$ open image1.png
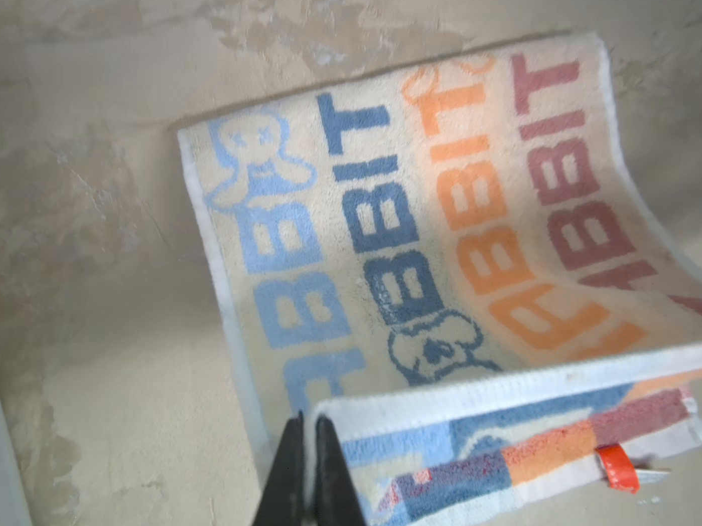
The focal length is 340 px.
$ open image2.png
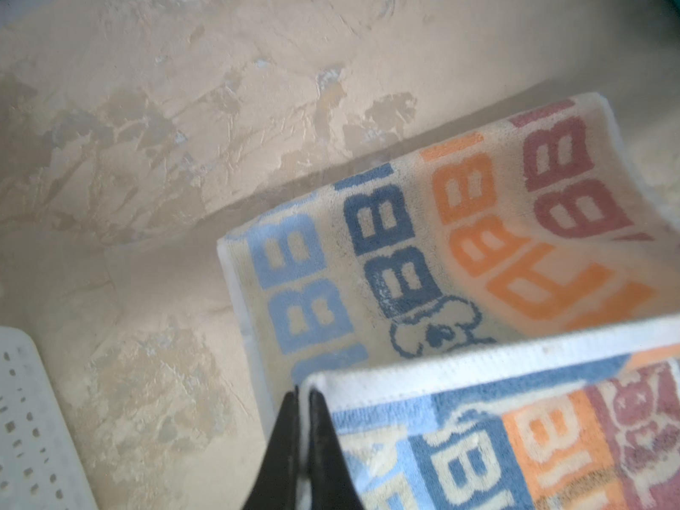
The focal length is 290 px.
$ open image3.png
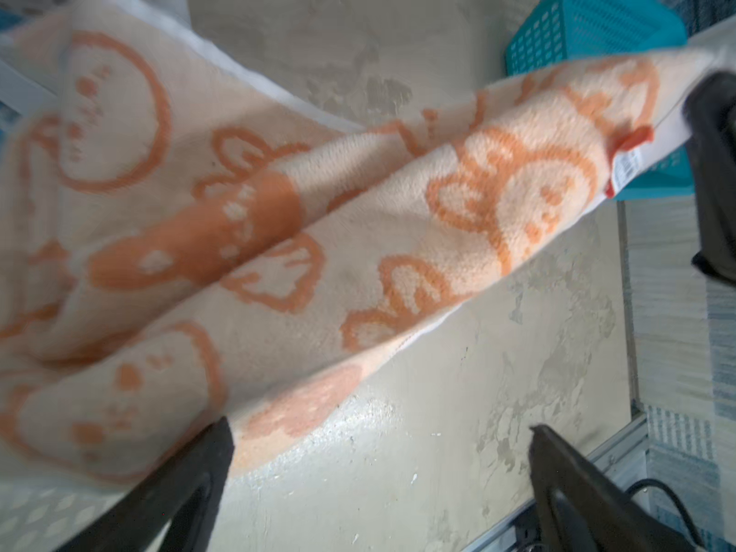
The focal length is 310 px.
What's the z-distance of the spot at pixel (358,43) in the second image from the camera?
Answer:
Depth: 20.5 centimeters.
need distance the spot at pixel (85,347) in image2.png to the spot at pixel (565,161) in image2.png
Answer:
approx 33.7 centimeters
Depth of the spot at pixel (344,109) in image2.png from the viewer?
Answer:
Looks like 20.2 centimeters.
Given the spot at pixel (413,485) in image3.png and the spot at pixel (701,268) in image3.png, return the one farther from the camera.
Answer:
I'd go with the spot at pixel (413,485) in image3.png.
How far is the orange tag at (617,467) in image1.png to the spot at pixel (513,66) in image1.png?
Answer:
Around 23.5 centimeters, point to point.
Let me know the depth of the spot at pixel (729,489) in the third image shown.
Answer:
Roughly 52.1 centimeters.
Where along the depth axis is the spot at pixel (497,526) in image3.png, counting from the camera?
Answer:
About 41.4 centimeters.
